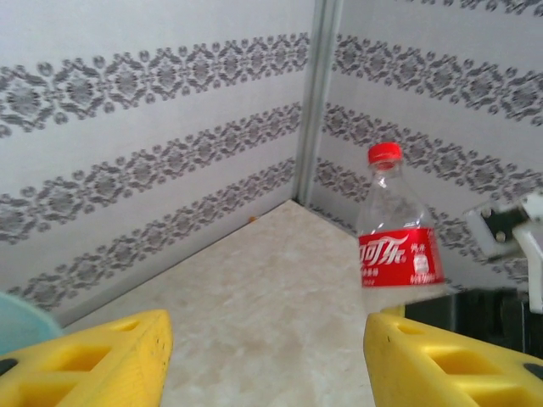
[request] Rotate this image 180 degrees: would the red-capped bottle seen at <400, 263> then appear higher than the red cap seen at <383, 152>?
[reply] Yes.
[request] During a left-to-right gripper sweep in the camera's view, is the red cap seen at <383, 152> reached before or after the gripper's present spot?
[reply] After.
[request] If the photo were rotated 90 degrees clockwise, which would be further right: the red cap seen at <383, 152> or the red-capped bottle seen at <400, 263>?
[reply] The red cap.
